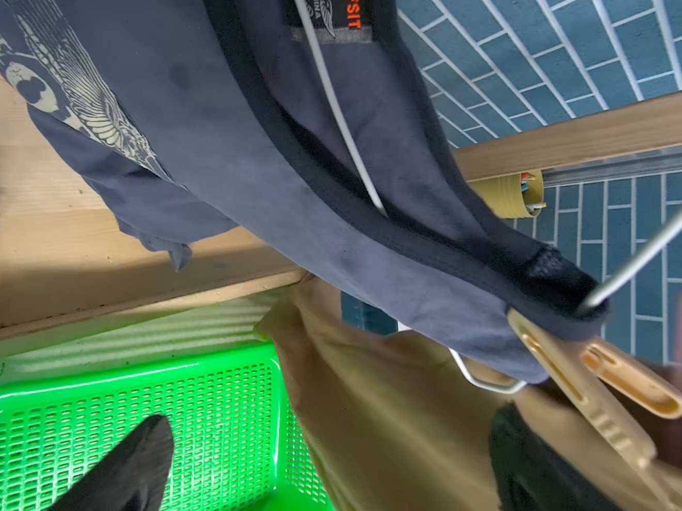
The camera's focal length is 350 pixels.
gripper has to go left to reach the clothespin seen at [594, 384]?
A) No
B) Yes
A
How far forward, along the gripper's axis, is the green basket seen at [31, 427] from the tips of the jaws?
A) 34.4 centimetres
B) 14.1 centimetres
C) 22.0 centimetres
B
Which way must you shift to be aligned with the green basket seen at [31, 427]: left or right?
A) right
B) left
B
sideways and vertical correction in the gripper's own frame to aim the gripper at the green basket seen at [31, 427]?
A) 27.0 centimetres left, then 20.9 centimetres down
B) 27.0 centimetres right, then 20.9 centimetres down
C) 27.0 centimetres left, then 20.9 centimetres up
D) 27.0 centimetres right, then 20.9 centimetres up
A
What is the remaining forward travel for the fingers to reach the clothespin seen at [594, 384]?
2.4 centimetres
